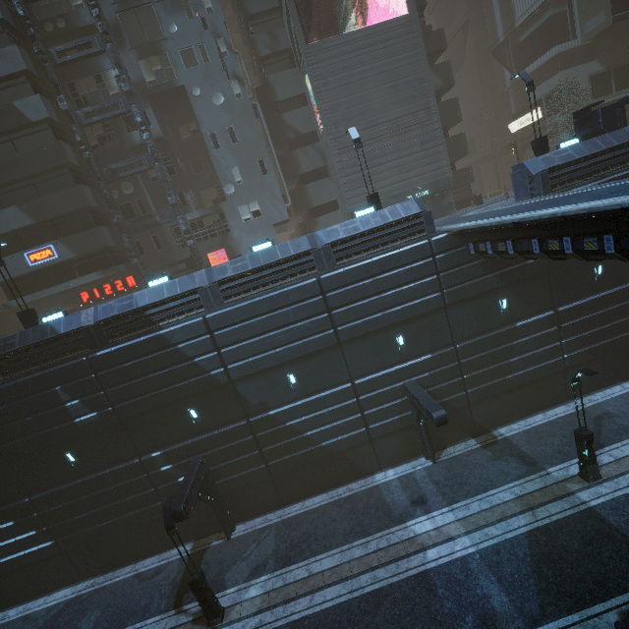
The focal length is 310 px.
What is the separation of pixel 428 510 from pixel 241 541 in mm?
9941

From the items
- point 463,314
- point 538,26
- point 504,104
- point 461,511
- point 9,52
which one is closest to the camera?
point 461,511

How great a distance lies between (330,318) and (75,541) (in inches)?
723

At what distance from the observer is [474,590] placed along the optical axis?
37.8ft

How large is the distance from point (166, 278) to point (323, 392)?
1047 cm

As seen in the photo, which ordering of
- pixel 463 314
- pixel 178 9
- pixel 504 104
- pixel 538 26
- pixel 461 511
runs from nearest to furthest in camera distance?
pixel 461 511 → pixel 463 314 → pixel 178 9 → pixel 538 26 → pixel 504 104

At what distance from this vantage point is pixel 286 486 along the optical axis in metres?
18.0

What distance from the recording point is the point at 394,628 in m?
11.2

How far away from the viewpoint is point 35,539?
55.2 feet

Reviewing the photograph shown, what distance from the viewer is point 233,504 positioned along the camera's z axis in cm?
1788

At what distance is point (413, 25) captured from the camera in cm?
2397

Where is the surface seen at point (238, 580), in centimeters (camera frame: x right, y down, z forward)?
(-359, 1253, 1482)

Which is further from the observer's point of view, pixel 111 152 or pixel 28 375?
pixel 111 152

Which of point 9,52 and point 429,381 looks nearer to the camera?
point 429,381

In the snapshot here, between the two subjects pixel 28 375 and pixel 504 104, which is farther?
pixel 504 104

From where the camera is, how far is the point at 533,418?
18516 millimetres

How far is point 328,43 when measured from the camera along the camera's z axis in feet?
77.5

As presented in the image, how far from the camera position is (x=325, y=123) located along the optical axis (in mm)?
24641

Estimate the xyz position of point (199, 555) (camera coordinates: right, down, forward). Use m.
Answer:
(-6.19, 12.93, 16.86)

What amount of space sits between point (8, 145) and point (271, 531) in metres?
30.4

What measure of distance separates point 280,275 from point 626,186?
13383mm

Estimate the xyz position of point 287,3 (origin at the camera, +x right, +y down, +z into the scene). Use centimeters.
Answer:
(-195, -2249, 2273)

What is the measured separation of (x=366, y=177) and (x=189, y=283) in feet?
57.0
